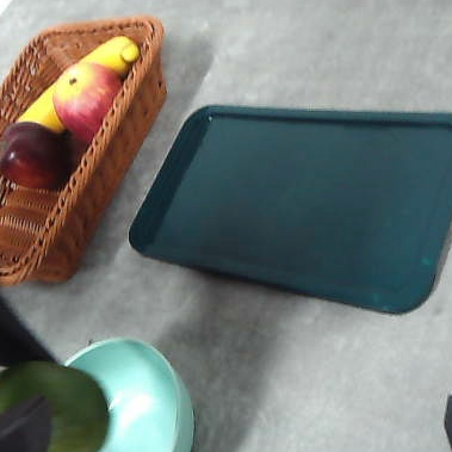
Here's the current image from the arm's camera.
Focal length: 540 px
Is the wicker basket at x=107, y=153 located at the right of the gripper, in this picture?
Nope.

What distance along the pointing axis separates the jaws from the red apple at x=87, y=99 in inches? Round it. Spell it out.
Sixteen inches.

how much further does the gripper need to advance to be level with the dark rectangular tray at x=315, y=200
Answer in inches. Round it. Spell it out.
Twelve inches.

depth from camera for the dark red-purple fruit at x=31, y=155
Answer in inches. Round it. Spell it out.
Twenty inches.

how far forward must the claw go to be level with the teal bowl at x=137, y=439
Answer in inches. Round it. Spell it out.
Nine inches.

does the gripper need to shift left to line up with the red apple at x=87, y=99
Yep.

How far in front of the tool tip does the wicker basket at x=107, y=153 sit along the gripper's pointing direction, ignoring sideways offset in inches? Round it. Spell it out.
Sixteen inches.

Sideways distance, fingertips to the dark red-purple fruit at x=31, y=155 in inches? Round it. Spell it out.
Left: eight inches.

